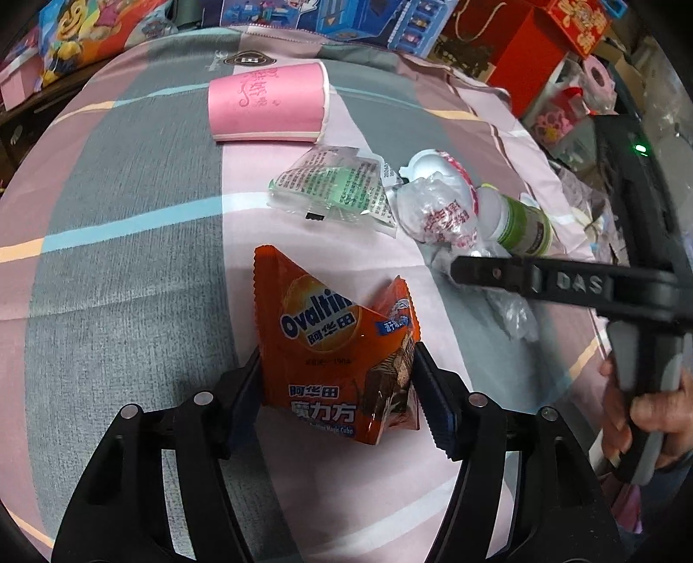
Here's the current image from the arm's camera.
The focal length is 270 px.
<question>Find the pink paper cup. Give the pixel, then the depth in centimetres.</question>
<answer><269, 104>, 14.9cm</answer>
<question>How far away does the orange Ovaltine wrapper sit from the point where this was shot?</question>
<answer>9.8cm</answer>
<question>Distance from the surface at <361, 153> to the surface at <186, 287>?</question>
<answer>14.0cm</answer>
<question>depth of the surface at <296, 449></question>
<answer>10.8cm</answer>
